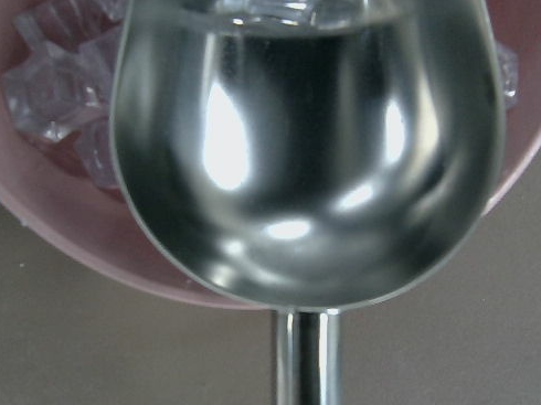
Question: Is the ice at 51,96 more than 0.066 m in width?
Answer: No.

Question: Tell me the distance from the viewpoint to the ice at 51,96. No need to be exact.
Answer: ~0.17 m.

